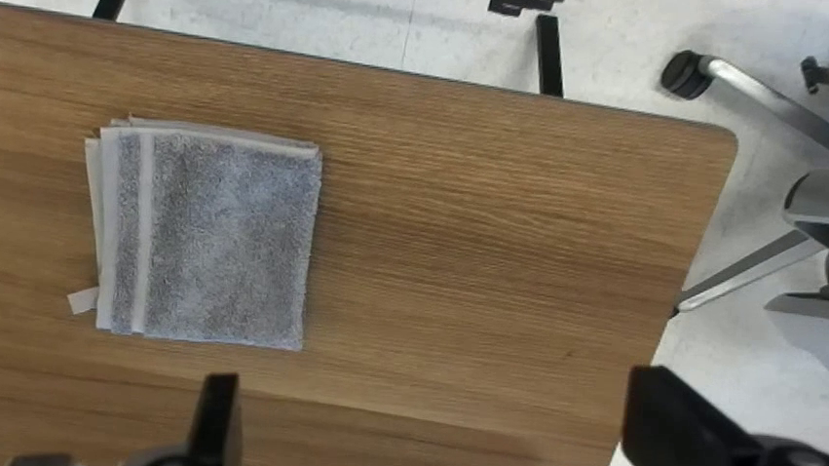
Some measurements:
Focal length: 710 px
<question>How wide is the towel, so I know how far to open the claw? Round it. Say it as you would aloud.</question>
<answer>sixteen centimetres</answer>
<question>Tell me how far into the scene the towel sits, measured from the camera. Round it. Say it as you would aloud.</question>
<answer>fifty-three centimetres</answer>
